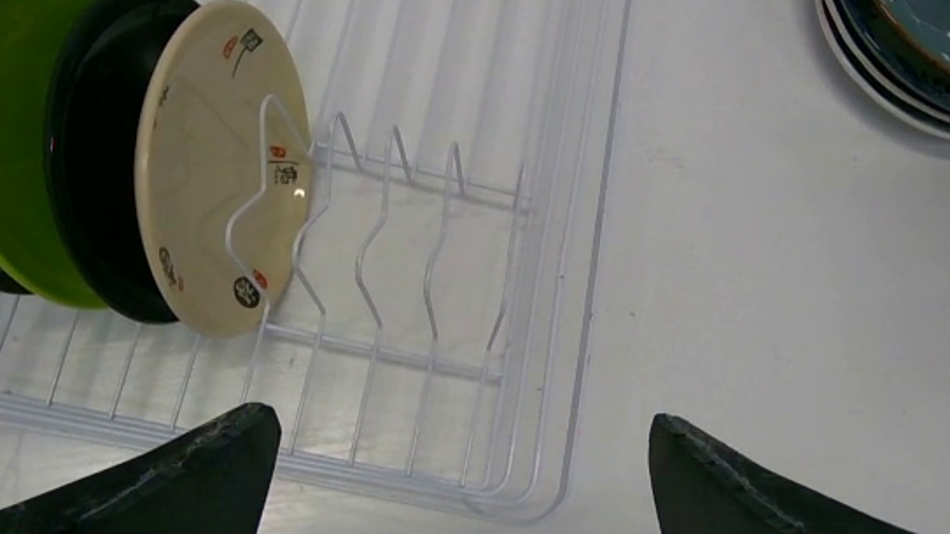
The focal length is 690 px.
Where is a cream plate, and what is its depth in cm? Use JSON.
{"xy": [200, 158], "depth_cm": 29.9}
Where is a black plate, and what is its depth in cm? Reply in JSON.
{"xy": [114, 46], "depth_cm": 27.1}
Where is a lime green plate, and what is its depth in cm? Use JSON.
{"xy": [14, 32], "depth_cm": 26.0}
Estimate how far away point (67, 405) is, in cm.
35.1
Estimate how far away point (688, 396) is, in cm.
42.3
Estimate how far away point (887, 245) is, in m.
0.480
